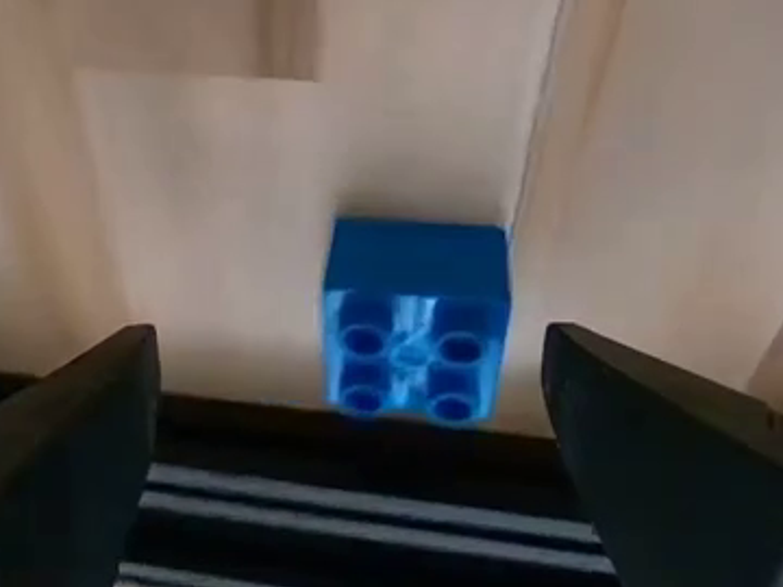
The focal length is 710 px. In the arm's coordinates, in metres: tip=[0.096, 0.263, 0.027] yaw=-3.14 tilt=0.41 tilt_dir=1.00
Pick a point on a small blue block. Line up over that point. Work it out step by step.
Small blue block: at (416, 285)
Spot straight below the gripper: (374, 293)
Offset right in the picture ≈ 0.006 m
Offset up in the picture ≈ 0.001 m
Picture right, in the arm's axes = (cos(yaw), sin(yaw)) = (cos(-3.14), sin(-3.14)) = (-1.000, -0.002)
Picture up, in the arm's axes = (-sin(yaw), cos(yaw)) = (0.002, -1.000)
Move = offset right × picture right + offset up × picture up = 0.006 × (-1.000, -0.002) + 0.001 × (0.002, -1.000) = (-0.006, -0.001) m
New position = tip + move = (0.096, 0.263) + (-0.006, -0.001) = (0.090, 0.262) m
Length of the move = √((-0.006)² + (-0.001)²) = 0.006 m
Lined up already (within 0.02 m)? 0.006 < 0.02, so yes
